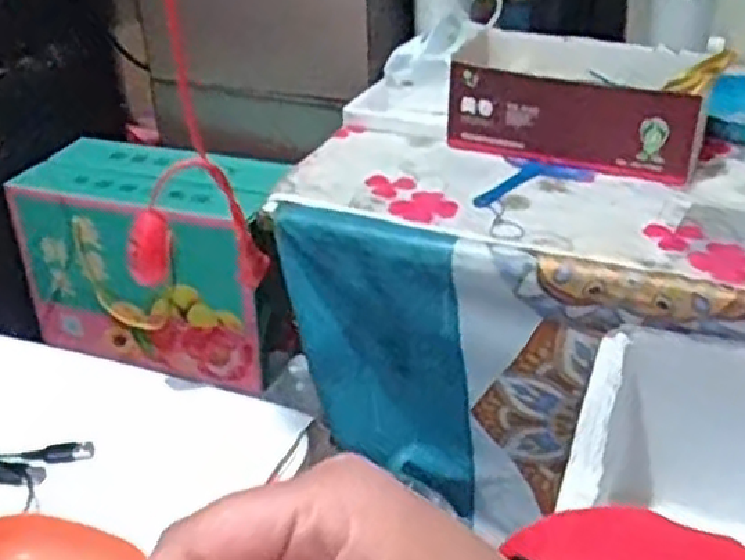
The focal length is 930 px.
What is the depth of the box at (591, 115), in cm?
97.4
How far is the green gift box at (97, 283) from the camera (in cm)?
118.7
